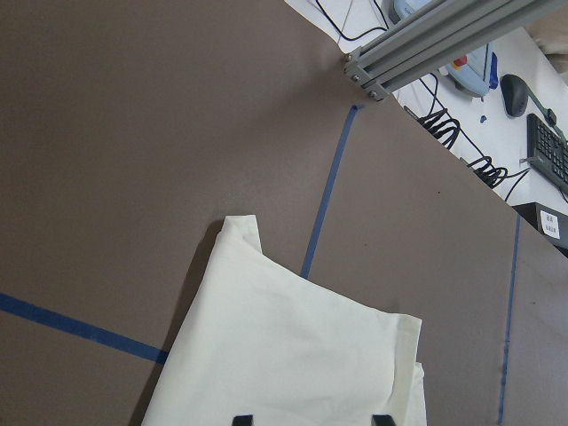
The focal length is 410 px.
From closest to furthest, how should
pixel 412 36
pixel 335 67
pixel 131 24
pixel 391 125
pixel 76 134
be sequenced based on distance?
pixel 76 134 < pixel 131 24 < pixel 412 36 < pixel 335 67 < pixel 391 125

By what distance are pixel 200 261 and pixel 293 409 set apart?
0.166 m

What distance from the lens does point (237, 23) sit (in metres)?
0.427

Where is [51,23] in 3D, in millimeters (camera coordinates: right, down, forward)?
(-182, -150, 321)

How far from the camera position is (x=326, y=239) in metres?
0.449

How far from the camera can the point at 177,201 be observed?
1.174ft

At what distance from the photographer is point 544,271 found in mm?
740

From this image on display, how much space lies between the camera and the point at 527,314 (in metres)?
0.677

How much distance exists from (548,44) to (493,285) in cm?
91.0

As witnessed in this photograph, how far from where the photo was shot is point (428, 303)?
0.534 m

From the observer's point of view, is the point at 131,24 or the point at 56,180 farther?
the point at 131,24

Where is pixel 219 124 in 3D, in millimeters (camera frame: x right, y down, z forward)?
(-62, -87, 395)

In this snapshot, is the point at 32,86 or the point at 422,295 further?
the point at 422,295

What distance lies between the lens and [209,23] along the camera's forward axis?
407mm

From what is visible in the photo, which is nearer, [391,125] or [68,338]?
[68,338]

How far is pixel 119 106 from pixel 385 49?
0.955 feet

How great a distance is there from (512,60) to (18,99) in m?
1.111

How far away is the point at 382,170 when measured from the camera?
521mm

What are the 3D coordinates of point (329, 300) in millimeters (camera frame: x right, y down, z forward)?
(48, 90, 436)

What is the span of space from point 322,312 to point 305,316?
23 millimetres

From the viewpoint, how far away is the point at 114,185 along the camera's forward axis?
1.077 feet

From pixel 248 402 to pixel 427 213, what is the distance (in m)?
0.345

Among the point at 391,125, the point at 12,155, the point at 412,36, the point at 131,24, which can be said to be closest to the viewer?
the point at 12,155
